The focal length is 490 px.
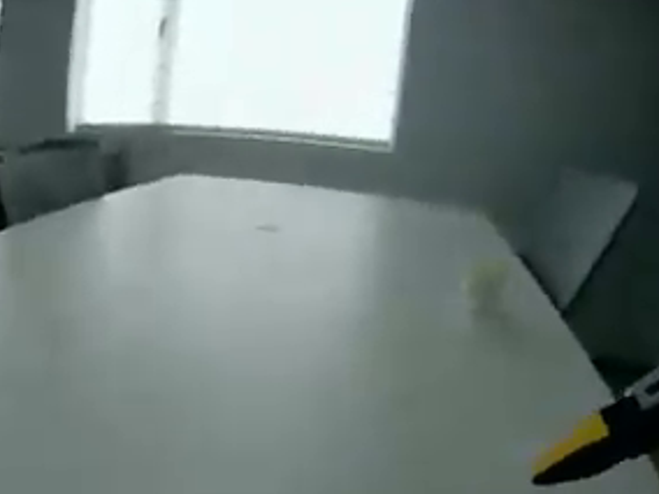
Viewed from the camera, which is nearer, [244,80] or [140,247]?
[140,247]

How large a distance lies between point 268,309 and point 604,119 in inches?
70.82

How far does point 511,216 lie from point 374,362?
1637 millimetres

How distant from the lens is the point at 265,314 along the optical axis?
0.61 metres

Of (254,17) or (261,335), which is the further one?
(254,17)

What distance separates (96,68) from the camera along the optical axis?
7.391 ft

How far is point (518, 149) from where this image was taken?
1.90 metres

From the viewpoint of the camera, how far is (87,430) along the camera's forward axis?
1.229 feet

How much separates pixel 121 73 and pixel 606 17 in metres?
2.25

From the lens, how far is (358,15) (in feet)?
6.38

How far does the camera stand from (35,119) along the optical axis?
2285 mm

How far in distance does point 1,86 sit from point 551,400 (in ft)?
9.91

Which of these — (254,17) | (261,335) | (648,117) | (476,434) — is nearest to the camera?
(476,434)

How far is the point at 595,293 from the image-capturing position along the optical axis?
1.97 metres

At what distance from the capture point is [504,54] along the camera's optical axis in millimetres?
1823

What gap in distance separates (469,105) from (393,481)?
181.4cm

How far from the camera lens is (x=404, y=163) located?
6.611ft

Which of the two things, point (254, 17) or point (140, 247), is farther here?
point (254, 17)

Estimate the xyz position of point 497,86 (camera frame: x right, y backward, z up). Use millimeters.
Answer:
(671, -1862, 668)

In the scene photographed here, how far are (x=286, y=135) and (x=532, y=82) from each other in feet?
3.51

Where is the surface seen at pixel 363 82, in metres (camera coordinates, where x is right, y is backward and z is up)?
(0.134, -2.015, 0.702)

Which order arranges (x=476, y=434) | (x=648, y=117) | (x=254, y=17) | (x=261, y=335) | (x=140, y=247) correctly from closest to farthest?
(x=476, y=434) → (x=261, y=335) → (x=140, y=247) → (x=648, y=117) → (x=254, y=17)

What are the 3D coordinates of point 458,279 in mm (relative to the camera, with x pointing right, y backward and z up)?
(210, -787, -51)
